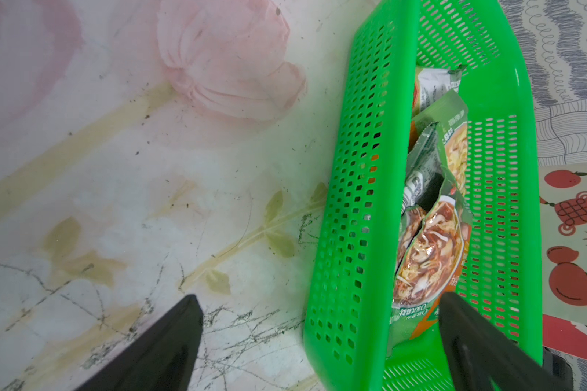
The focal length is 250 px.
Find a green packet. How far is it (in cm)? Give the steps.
Pixel: (429, 270)
Edge pixels: (397, 344), (463, 196)
Apparent size = √((463 - 397)² + (344 - 196)²) = 162 px
Real size ≈ 14.1 cm
Distance = focal length × real size / apparent size = 250 × 14.1 / 162 = 21.8 cm
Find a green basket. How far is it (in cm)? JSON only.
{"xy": [438, 22], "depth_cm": 26.0}
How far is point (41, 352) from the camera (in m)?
0.112
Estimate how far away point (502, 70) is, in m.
0.304
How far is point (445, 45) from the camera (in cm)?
28.3
